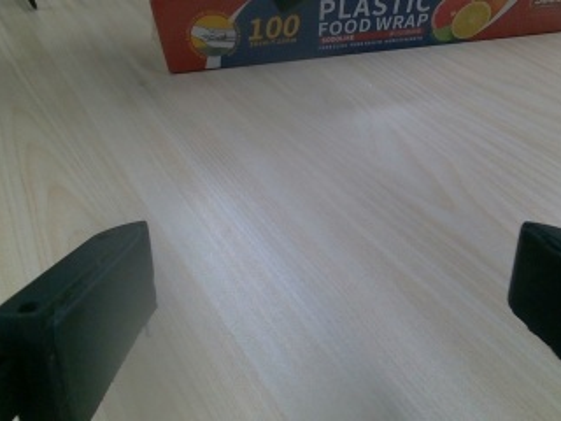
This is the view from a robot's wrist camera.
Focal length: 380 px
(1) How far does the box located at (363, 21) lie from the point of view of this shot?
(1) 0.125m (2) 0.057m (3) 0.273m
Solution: (3) 0.273m
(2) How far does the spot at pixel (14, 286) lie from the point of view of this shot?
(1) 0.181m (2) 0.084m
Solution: (1) 0.181m
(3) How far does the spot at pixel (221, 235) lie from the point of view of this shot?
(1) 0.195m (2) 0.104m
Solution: (1) 0.195m
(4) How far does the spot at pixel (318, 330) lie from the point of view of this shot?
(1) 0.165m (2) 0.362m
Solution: (1) 0.165m
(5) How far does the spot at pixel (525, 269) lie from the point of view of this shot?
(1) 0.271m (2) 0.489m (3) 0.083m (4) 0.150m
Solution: (3) 0.083m
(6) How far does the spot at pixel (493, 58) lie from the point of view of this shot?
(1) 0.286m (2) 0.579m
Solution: (1) 0.286m
